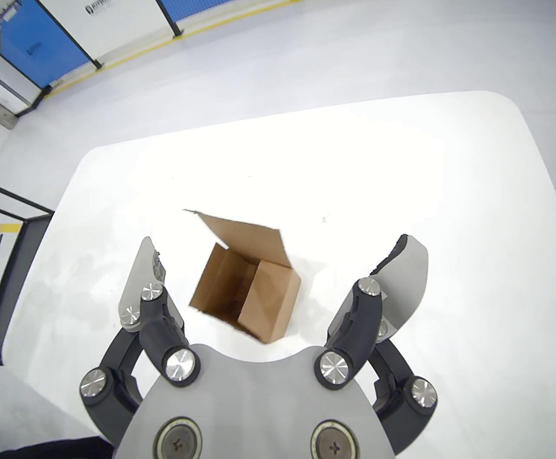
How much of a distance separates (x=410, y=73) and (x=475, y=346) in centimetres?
169.8

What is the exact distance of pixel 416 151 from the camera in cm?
31.0

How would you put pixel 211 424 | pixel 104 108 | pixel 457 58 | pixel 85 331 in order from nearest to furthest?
pixel 211 424 → pixel 85 331 → pixel 457 58 → pixel 104 108

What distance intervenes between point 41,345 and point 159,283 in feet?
1.730

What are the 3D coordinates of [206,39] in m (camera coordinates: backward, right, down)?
(-2.150, -0.669, -2.028)

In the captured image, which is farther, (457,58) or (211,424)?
(457,58)

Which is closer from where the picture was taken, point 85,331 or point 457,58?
point 85,331

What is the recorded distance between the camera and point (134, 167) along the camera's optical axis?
496mm

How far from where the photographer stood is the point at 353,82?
135.3cm

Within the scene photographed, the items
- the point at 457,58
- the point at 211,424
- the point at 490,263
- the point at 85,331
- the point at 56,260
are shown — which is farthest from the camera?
the point at 457,58

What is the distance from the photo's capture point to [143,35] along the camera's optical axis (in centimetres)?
229.8

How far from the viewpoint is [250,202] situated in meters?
0.365

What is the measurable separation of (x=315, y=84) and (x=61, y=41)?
3.107 meters

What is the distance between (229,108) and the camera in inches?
61.67

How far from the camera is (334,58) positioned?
1496 millimetres

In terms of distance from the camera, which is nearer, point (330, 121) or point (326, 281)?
point (326, 281)

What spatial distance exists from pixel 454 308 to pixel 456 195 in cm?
15.1

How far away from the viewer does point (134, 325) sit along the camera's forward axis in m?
0.077

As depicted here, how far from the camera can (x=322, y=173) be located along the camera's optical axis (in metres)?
0.345

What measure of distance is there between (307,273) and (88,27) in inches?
142.94

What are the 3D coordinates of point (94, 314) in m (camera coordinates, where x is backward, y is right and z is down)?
(-0.366, -0.313, 0.161)

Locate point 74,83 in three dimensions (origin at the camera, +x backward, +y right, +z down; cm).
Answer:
(-261.4, -262.7, -194.4)

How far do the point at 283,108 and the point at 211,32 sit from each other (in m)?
1.699
